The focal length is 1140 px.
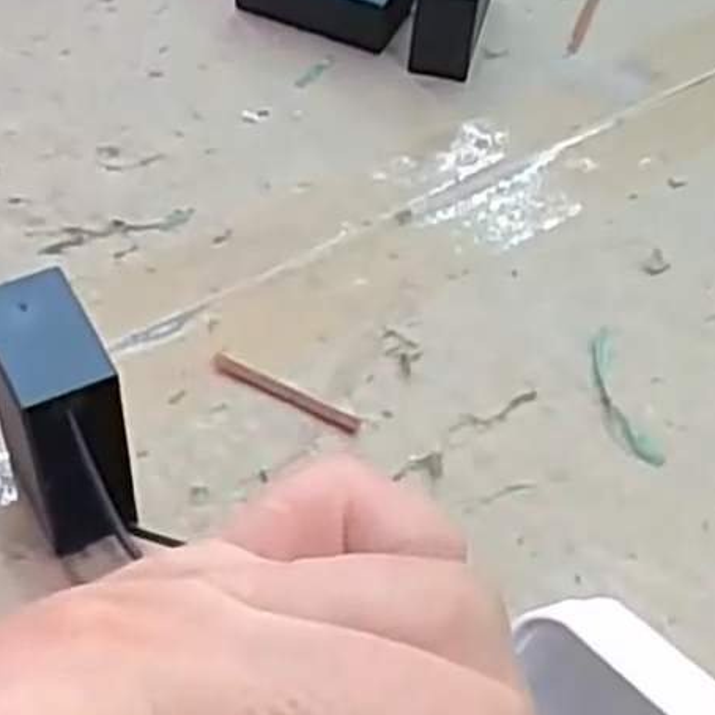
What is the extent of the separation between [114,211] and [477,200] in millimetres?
92

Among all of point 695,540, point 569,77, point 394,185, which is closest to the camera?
point 695,540

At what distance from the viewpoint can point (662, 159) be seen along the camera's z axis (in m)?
0.32

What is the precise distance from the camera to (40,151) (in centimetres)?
29.6

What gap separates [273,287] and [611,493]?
9.3 centimetres

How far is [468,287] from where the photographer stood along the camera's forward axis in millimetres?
279

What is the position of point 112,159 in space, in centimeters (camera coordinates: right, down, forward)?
(-6.4, -5.2, 29.7)

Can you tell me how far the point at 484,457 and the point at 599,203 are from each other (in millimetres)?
91

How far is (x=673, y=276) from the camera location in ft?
0.94

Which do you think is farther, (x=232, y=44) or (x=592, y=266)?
(x=232, y=44)

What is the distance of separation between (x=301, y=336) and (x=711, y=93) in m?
0.16

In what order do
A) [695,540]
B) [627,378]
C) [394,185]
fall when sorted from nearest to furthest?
[695,540]
[627,378]
[394,185]

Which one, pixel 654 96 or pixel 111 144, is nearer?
pixel 111 144

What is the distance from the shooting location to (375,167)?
0.30 meters

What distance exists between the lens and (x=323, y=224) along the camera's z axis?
0.939ft

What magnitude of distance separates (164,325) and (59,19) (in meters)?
0.12

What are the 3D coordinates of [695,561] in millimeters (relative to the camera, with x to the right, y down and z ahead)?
(68, 41, 232)

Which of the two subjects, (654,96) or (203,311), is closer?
(203,311)

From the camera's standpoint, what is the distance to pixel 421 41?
0.32m

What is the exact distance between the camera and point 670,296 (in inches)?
11.16

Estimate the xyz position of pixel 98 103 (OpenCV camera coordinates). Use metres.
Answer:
(-0.071, -0.069, 0.308)

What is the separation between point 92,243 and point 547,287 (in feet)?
0.37

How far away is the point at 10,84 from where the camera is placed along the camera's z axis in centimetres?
31.3
